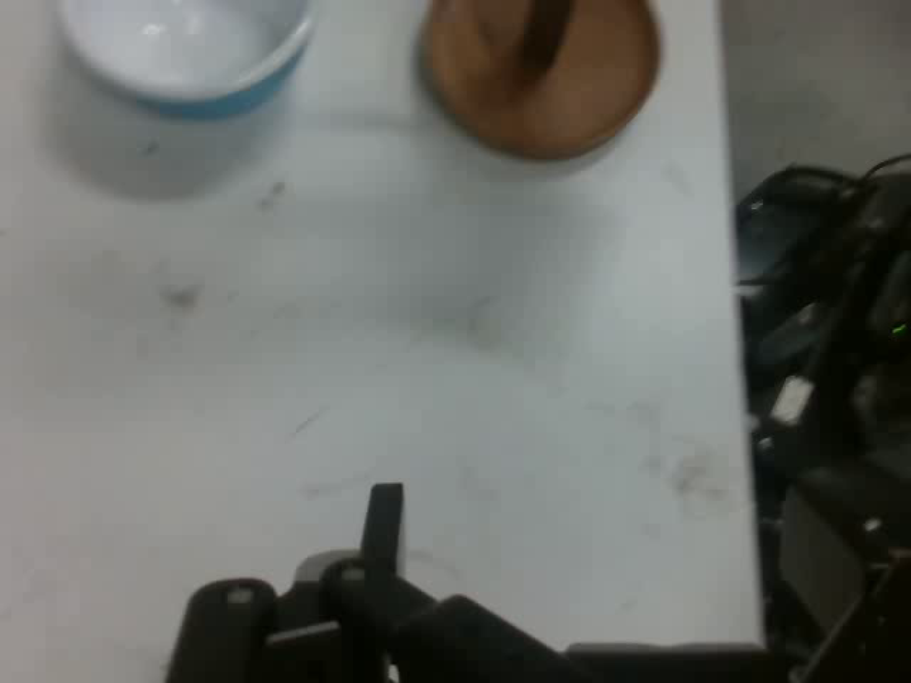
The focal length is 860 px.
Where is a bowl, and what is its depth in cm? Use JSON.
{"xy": [185, 56], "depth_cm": 54.3}
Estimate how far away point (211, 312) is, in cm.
50.6
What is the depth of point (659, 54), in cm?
53.5
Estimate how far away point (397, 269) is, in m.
0.519
